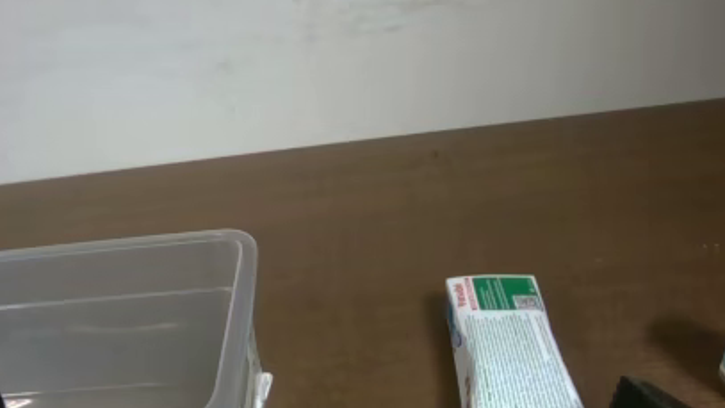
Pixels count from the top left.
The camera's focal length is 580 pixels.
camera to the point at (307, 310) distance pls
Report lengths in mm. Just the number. 386
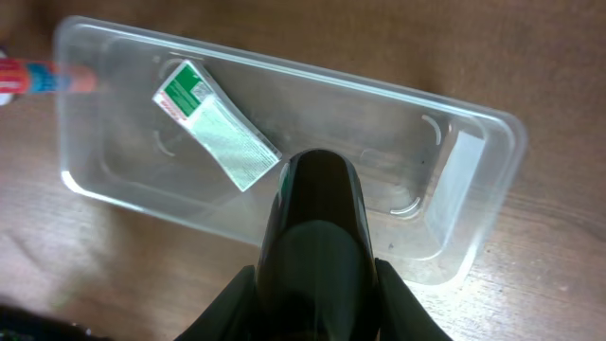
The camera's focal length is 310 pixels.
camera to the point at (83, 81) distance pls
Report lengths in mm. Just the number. 239
